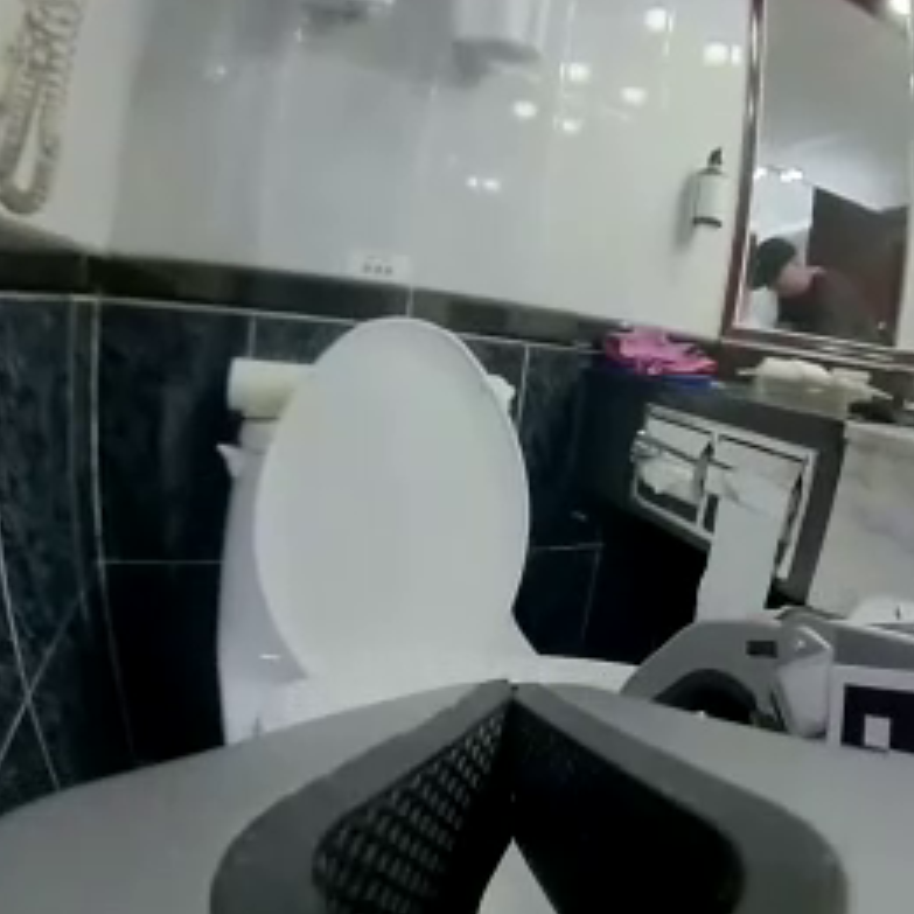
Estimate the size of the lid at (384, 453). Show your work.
Real span ≈ 41.9 cm
Endpoints: (371, 325), (406, 652)
Apparent span = √((406 − 371)² + (652 − 325)²) = 329 px
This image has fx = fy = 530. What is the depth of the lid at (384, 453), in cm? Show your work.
Distance = focal length × real span ÷ apparent span = 530 × 41.9 ÷ 329 = 67.5 cm
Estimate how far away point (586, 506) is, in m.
1.076
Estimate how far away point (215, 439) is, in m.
0.744
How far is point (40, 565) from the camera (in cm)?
45.8
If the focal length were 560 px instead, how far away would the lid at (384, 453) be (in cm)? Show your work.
Distance = focal length × real span ÷ apparent span = 560 × 41.9 ÷ 329 = 71.3 cm
